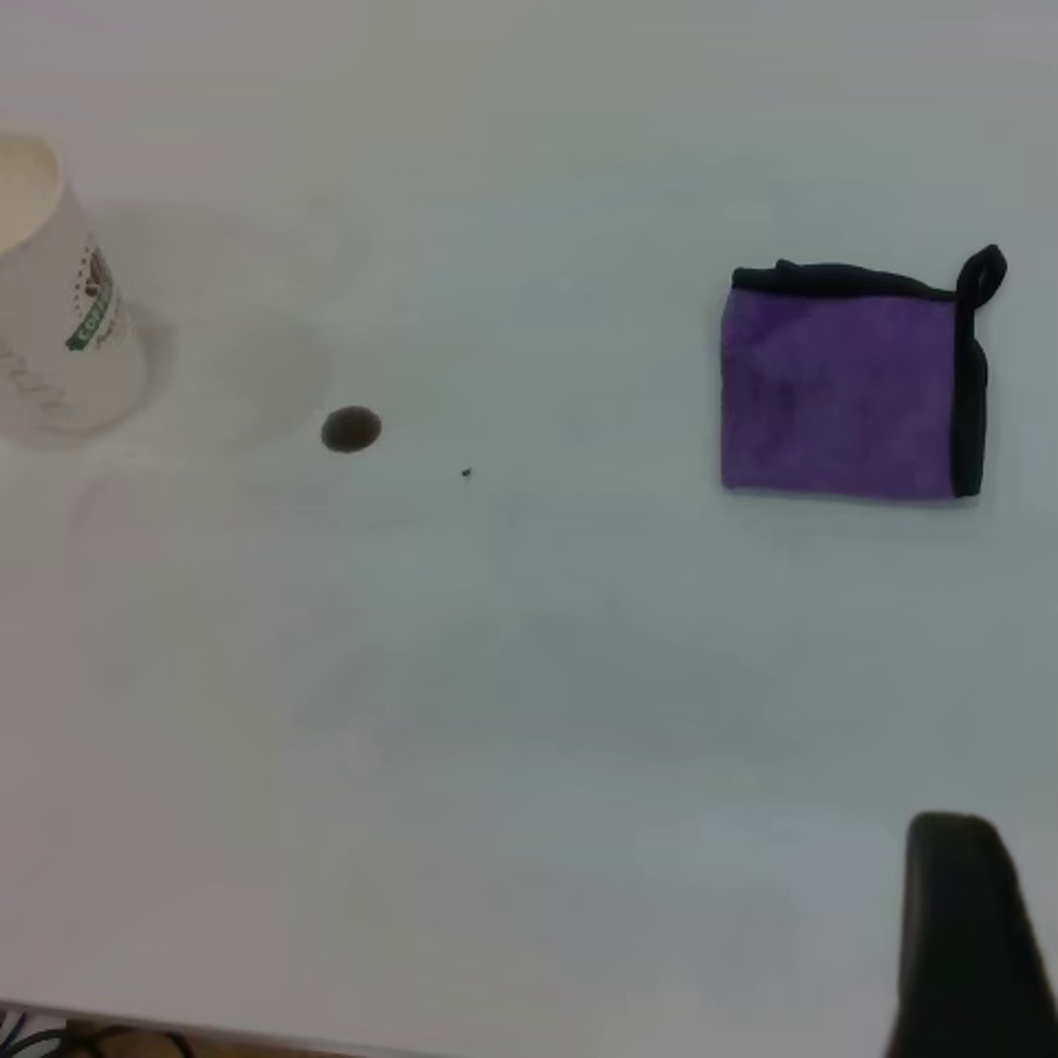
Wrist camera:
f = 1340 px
Input: Please work out how wide the rag is. Answer in centimeters. Leave out the unit.
Output: 11.6
Input: Along the viewing direction, how far away is the stain? Answer in centimeters. Leave out the unit.
Output: 60.5
Input: Distance of the rag from the lens? Answer in centimeters. Leave out the unit.
Output: 58.6
